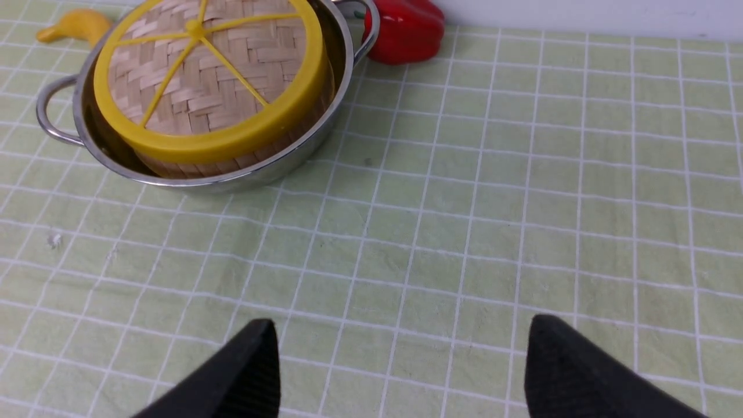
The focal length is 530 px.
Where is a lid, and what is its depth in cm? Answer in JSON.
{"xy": [205, 60], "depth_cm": 47.0}
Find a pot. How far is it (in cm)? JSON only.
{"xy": [99, 138], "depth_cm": 48.9}
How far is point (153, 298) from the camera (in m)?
0.476
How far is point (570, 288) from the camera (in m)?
0.448
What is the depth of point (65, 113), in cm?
59.2
